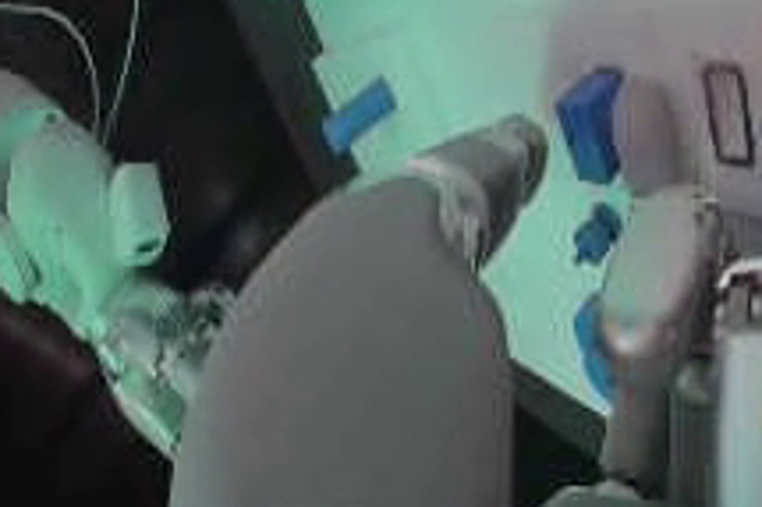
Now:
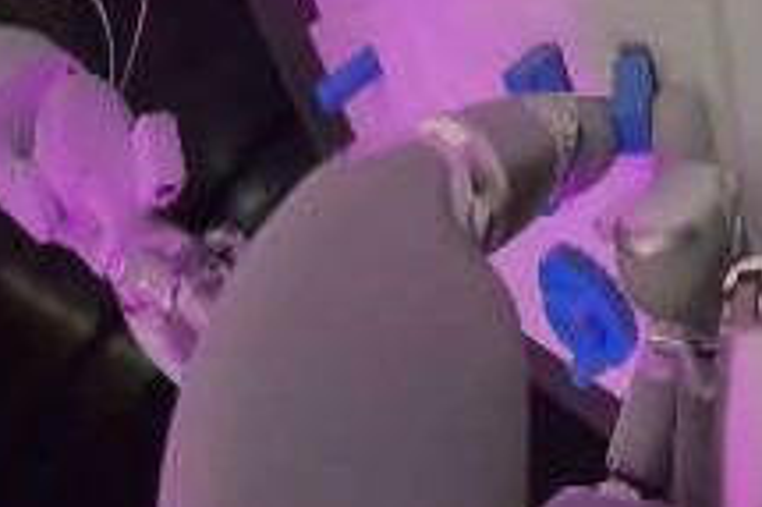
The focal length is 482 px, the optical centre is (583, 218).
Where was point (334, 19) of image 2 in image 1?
[341, 51]
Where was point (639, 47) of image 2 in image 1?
[726, 67]
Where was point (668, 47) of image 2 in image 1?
out of view
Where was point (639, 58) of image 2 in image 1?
[728, 81]
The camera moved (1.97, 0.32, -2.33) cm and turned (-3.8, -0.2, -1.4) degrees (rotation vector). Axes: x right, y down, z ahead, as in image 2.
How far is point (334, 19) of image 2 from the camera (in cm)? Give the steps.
Match in image 1: (341, 51)
Lens distortion: too large to triangulate
Estimated depth ≈ 28.2 cm
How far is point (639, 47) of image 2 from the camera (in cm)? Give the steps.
Match in image 1: (726, 67)
Lens distortion: too large to triangulate
Estimated depth ≈ 13.0 cm
